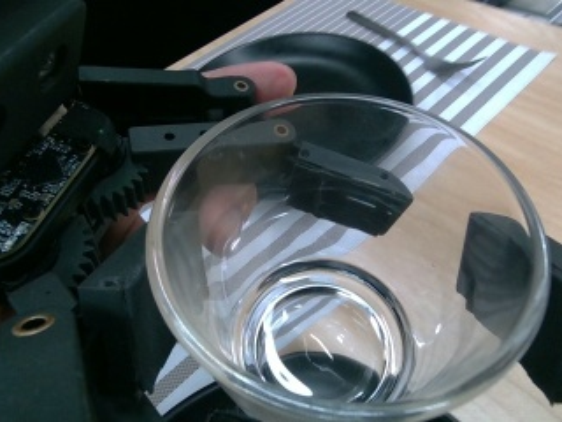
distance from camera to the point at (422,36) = 0.403 meters.
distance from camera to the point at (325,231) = 0.117 meters.
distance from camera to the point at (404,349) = 0.112 meters.
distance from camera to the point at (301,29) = 0.447 meters.
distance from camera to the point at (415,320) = 0.112 meters.
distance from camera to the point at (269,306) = 0.124 meters.
